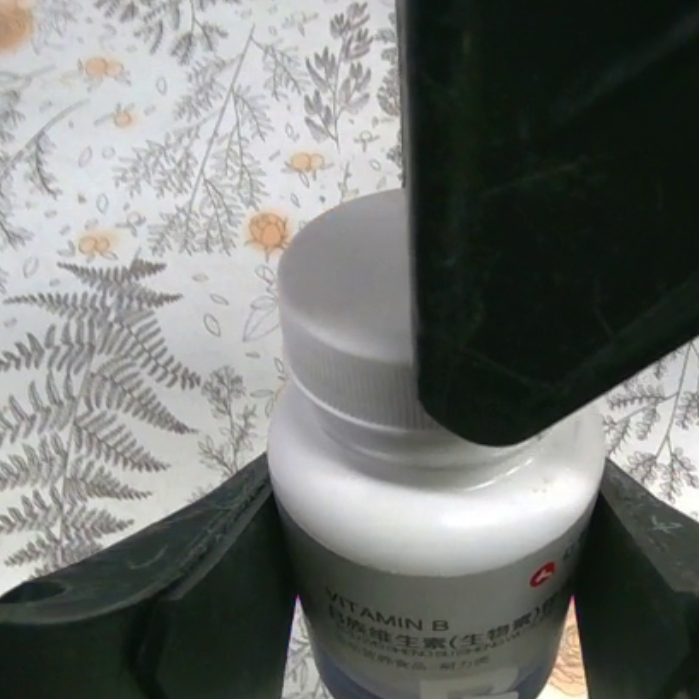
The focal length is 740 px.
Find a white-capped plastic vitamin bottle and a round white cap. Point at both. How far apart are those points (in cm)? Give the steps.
White-capped plastic vitamin bottle: pixel (434, 522), depth ≈ 9.3 cm
Round white cap: pixel (344, 272), depth ≈ 8.9 cm
Offset across the image ≈ 3.3 cm
Depth offset = 9.3 - 8.9 = 0.4 cm
Straight-line distance = √(offset across the image² + depth offset²) = √(3.3² + 0.4²) = 3.3 cm
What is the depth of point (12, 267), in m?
0.337
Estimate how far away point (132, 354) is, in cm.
32.1
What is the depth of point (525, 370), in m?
0.069
